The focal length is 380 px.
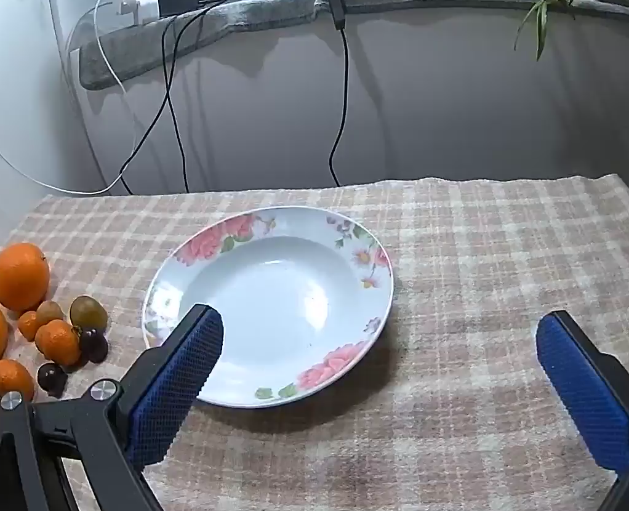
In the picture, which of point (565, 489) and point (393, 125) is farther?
point (393, 125)

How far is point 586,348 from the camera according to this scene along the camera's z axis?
7.5cm

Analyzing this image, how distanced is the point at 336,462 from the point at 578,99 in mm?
525

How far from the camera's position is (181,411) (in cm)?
8.7

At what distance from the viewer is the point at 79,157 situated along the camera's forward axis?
23.06 inches

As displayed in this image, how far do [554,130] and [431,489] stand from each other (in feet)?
1.620

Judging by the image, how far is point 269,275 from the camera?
298 mm

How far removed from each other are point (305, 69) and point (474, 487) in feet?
1.581

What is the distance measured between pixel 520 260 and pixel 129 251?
36.8 cm

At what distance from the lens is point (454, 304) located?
25.7 centimetres

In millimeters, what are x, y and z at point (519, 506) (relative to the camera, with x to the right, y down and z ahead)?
(95, 135, 143)

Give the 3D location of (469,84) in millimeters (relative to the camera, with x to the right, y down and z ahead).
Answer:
(199, -221, 427)

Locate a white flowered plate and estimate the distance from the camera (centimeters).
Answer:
(268, 303), 27.9 centimeters

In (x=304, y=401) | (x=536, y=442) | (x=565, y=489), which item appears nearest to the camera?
(x=565, y=489)

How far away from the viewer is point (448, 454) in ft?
0.579

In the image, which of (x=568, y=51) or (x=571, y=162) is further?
(x=571, y=162)

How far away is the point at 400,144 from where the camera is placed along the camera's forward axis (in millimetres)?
508

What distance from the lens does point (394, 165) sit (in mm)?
532
